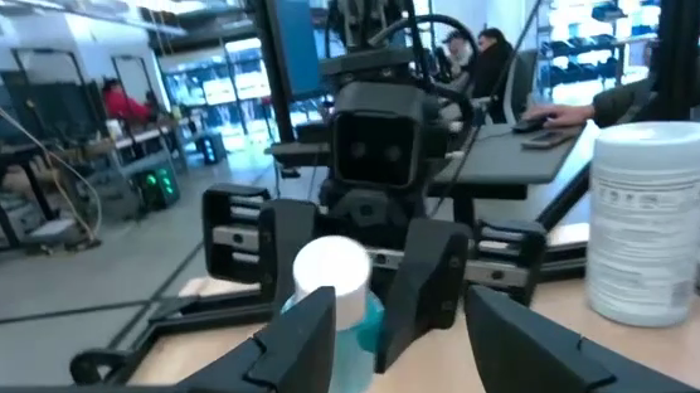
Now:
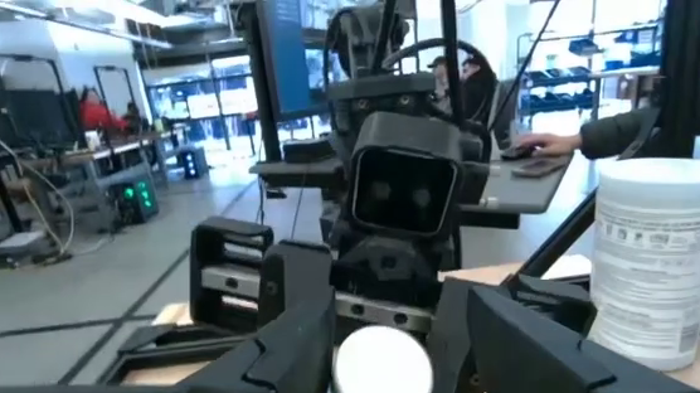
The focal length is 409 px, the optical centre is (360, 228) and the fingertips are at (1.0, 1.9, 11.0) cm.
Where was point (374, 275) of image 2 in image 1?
[355, 222]
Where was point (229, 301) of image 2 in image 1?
[239, 258]
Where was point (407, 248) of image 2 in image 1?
[381, 197]
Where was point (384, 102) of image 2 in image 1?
[367, 75]
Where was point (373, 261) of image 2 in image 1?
[353, 210]
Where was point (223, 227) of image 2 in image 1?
[227, 190]
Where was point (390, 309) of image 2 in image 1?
[371, 251]
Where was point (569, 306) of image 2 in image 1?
[528, 242]
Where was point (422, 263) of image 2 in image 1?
[398, 212]
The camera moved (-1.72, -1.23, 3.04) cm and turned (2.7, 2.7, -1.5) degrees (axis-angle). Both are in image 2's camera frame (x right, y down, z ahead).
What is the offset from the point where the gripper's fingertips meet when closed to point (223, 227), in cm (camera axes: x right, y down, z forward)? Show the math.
Same point in image 1: (227, 190)
Lens distortion: small
Without the rotation = (227, 190) rotated by (-2.7, -2.7, 1.5) degrees = (207, 205)
Parallax in y = 205 - 227 = -22 px
Pixels from centre = 205 - 228 = -23 px
Depth = (focal length * move down - pixels from centre * move ahead) / parallax = (409 * (-1.23) - (-23) * 3.04) / (-22) = (-503.07 - (-69.92)) / (-22) = -433.15 / (-22) = 19.7 cm
Right of the camera = (x - centre x) * depth / focal length = (223 - 360) * 19.7 / 409 = -6.6 cm
Down from the camera = (y - centre y) * depth / focal length = (227 - 228) * 19.7 / 409 = 0.0 cm
From the fingertips = (right, down, depth) - fingertips = (-6.6, 0.0, 19.7) - (1.0, 1.9, 11.0) = (-7.6, -1.9, 8.7) cm
Is that point where the fingertips would close? no
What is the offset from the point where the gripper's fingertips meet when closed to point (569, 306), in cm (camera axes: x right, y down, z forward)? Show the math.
Same point in image 1: (528, 242)
Lens distortion: small
Without the rotation = (528, 242) rotated by (-2.7, -2.7, 1.5) degrees = (506, 265)
Parallax in x = 506 - 569 = -63 px
Pixels from centre = 506 - 360 = 146 px
Depth = (focal length * move right - pixels from centre * move ahead) / parallax = (409 * (-1.72) - 146 * 3.04) / (-63) = (-703.48 - 443.84) / (-63) = -1147.32 / (-63) = 18.2 cm
Right of the camera = (x - centre x) * depth / focal length = (569 - 360) * 18.2 / 409 = 9.3 cm
Down from the camera = (y - centre y) * depth / focal length = (306 - 228) * 18.2 / 409 = 3.5 cm
From the fingertips = (right, down, depth) - fingertips = (9.3, 3.5, 18.2) - (1.0, 1.9, 11.0) = (8.3, 1.6, 7.2) cm
Is that point where the fingertips would close? no
